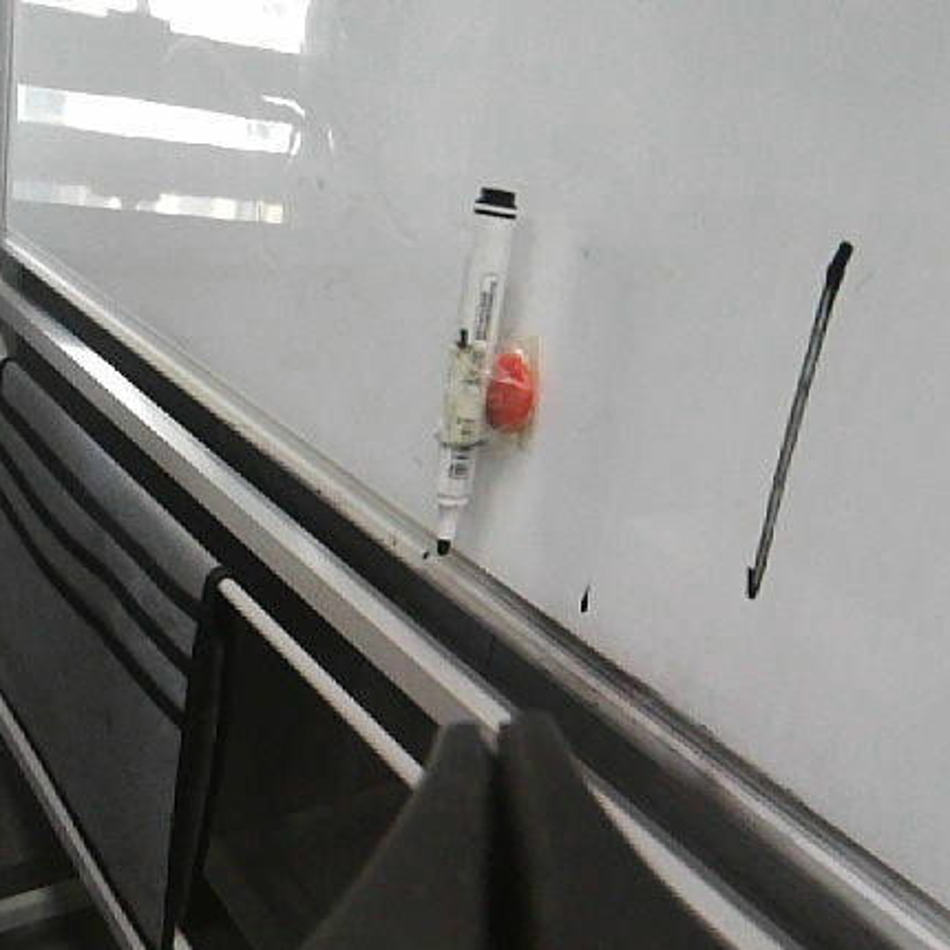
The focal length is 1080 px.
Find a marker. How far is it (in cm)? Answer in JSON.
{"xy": [495, 210], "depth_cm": 36.7}
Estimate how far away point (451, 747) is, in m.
0.103
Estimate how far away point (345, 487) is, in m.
0.492
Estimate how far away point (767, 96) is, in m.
0.306
